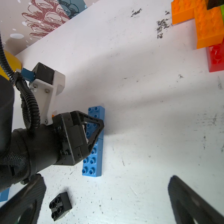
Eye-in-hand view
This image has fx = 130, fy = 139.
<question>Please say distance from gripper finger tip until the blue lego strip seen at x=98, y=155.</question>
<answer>14.3 centimeters</answer>
